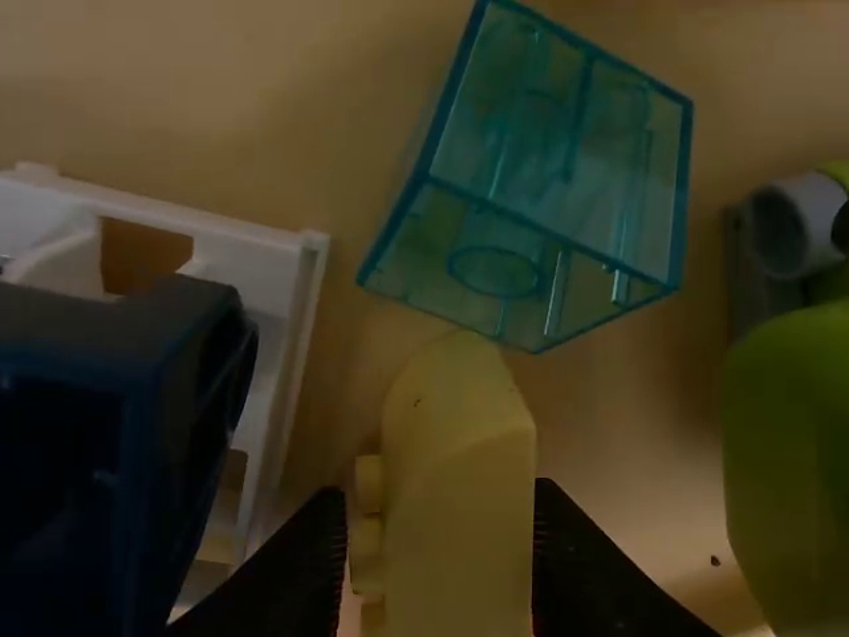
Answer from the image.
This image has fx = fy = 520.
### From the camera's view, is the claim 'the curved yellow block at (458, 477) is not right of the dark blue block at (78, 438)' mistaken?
Yes

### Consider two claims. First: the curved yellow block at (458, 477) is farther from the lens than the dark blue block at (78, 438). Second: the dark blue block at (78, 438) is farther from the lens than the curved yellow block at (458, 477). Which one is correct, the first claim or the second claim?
The first claim

